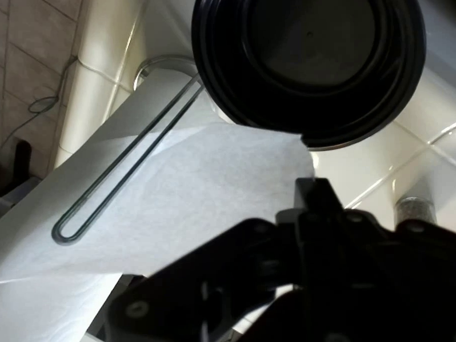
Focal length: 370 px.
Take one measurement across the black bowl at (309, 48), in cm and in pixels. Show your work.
Physical span ≈ 17.9 cm
Opposite edges: (197, 65), (423, 65)
Apparent span = 423 − 197 = 226 px
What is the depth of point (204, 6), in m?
0.296
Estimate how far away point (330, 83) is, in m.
0.347
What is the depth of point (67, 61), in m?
1.643
